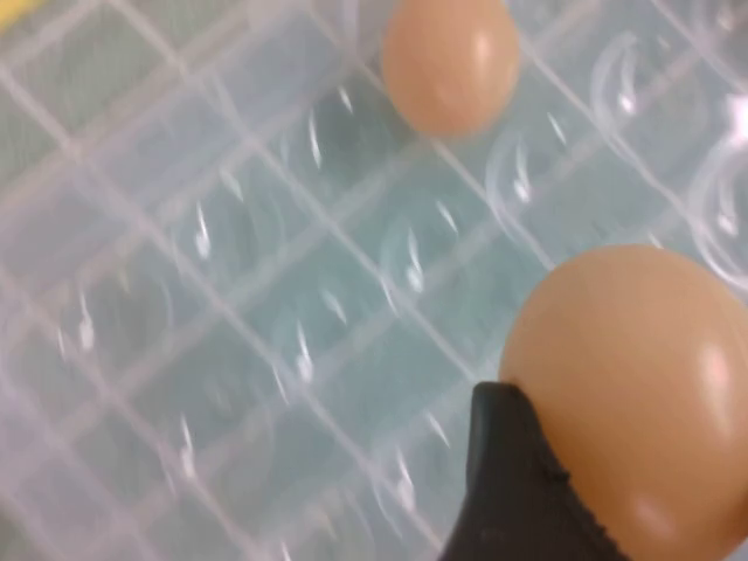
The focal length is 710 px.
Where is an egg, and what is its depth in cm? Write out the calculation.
Position in the image: (450, 52)
Edge pixels: (382, 68), (518, 68)
Size in pixels = 518 − 382 = 136 px
Physical size ≈ 4.5 cm
Depth = focal length × physical size / size in pixels = 710 × 4.5 / 136 = 23.5 cm
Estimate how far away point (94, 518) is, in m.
0.26
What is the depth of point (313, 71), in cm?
26.4
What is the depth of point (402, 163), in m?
0.26
